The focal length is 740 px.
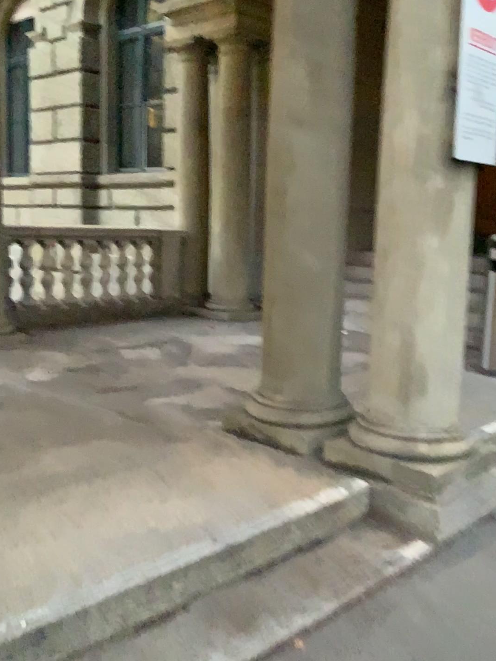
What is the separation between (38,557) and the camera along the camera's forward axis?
2426 millimetres

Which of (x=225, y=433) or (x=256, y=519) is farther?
(x=225, y=433)

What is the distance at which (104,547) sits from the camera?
2512 mm

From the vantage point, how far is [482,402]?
475 centimetres

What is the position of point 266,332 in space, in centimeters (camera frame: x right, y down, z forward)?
(10, 1, 367)

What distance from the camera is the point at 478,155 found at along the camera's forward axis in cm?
303

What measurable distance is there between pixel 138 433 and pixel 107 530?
49.2 inches

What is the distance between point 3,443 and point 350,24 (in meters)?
2.60

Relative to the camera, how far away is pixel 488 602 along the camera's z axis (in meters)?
2.62

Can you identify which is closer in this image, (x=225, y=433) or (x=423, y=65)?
(x=423, y=65)

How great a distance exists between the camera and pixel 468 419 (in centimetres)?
438

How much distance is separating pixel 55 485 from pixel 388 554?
137cm

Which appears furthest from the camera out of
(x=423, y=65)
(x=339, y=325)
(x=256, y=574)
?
(x=339, y=325)

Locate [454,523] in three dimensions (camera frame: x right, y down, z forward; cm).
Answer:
(85, 79, 303)

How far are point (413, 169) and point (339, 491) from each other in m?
1.40

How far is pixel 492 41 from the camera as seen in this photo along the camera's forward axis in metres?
3.00

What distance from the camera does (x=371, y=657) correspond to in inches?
89.8

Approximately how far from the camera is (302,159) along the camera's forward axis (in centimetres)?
349

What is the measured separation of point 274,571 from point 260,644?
1.41ft

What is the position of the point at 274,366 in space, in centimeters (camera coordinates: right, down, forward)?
(13, 18, 369)

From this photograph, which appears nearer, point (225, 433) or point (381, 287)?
point (381, 287)

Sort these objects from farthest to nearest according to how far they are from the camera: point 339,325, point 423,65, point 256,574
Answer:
point 339,325, point 423,65, point 256,574

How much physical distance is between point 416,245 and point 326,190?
62 cm
